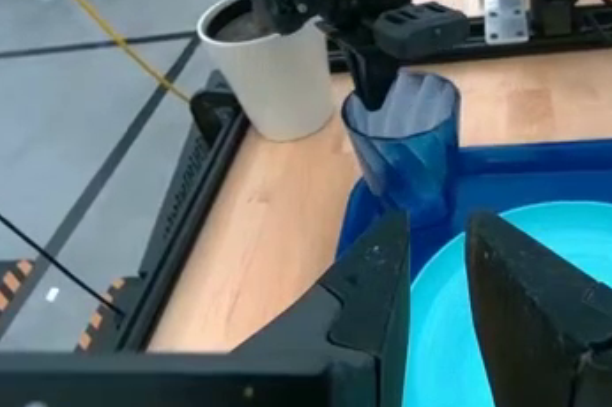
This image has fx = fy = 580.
Teleop check — nudging the hand 700 millimeters forward, would it still be short of the upright cup @ (404, 153)?
=> Nope.
